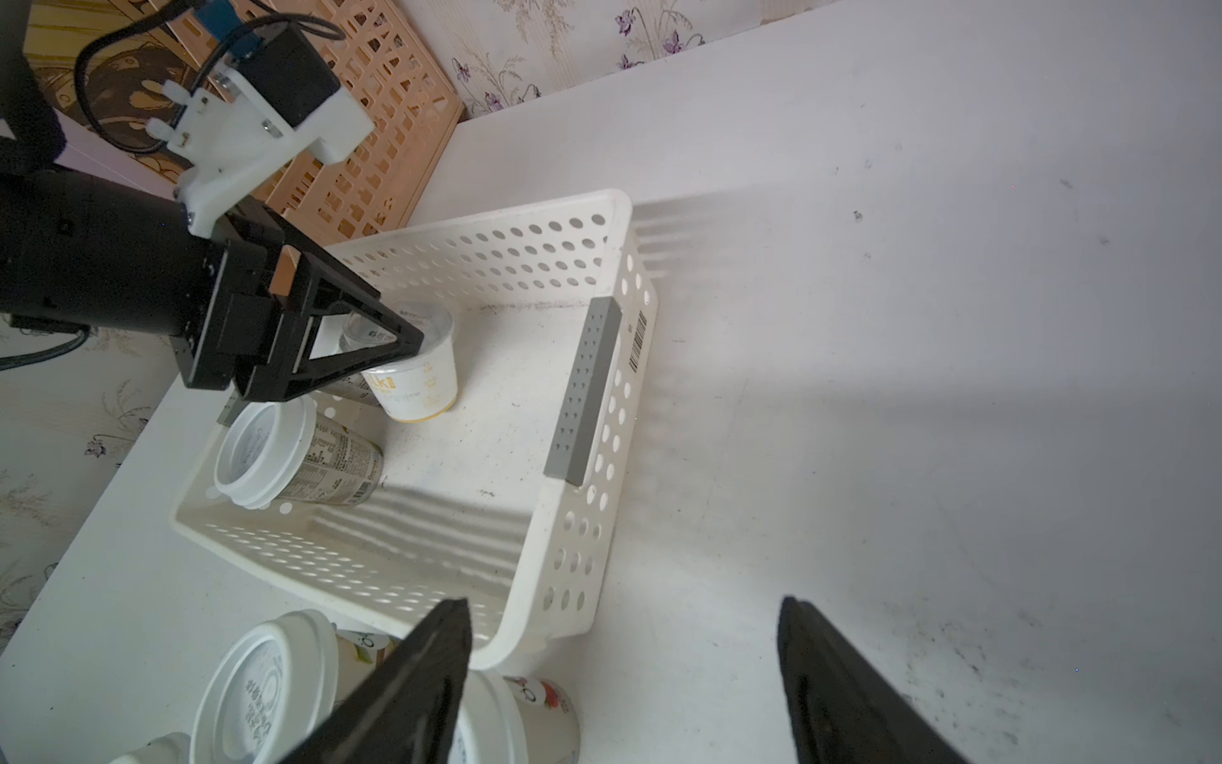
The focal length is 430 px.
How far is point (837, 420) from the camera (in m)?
0.215
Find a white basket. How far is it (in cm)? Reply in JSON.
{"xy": [477, 529], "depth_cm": 27.4}
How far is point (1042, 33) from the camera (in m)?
0.260
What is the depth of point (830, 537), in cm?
19.5
